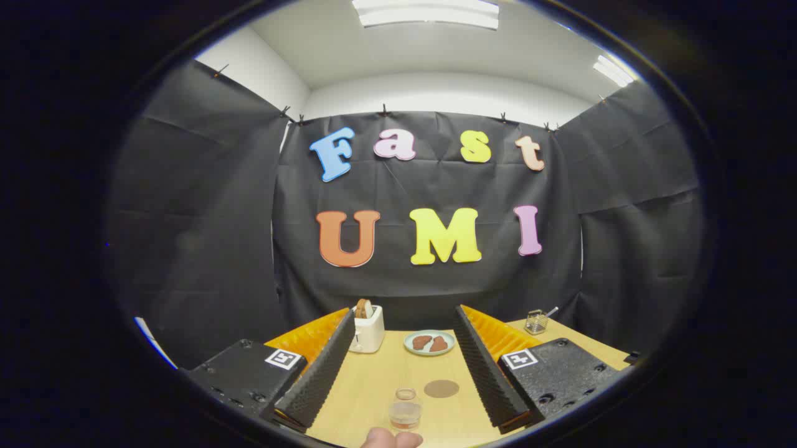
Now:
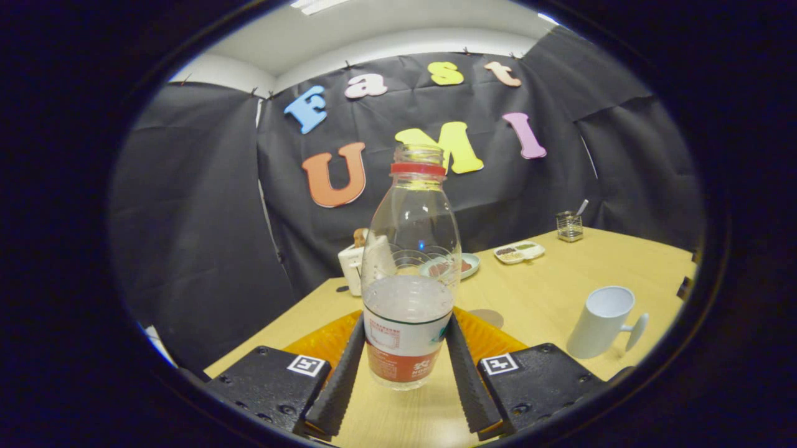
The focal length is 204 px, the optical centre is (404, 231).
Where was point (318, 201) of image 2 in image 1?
[325, 257]
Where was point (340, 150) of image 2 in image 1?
[355, 214]
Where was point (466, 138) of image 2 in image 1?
[473, 228]
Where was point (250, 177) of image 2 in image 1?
[264, 209]
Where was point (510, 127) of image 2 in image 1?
[517, 221]
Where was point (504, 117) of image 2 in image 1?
[515, 209]
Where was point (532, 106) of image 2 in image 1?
[545, 195]
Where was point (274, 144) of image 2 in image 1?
[293, 183]
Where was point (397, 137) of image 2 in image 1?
[411, 214]
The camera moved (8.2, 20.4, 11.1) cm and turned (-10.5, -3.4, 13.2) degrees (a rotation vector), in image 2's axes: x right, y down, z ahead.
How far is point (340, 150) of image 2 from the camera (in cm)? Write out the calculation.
Match in image 1: (355, 214)
Lens distortion: too large to triangulate
Depth ≈ 84.8 cm
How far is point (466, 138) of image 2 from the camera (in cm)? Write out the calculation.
Match in image 1: (473, 228)
Lens distortion: too large to triangulate
Depth ≈ 81.0 cm
